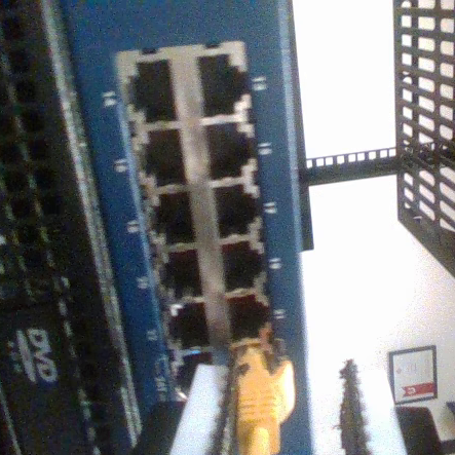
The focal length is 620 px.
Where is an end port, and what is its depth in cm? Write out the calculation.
Position in the image: (223, 81)
Opposite edges: (220, 54), (227, 115)
Size in the image = √((227 - 220)² + (115 - 54)²) = 61 px
Real size ≈ 1.2 cm
Distance = focal length · real size / size in the image = 620 · 1.2 / 61 = 12.2 cm
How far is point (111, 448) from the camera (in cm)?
14.7
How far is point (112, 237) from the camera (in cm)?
13.8
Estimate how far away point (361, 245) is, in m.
2.846
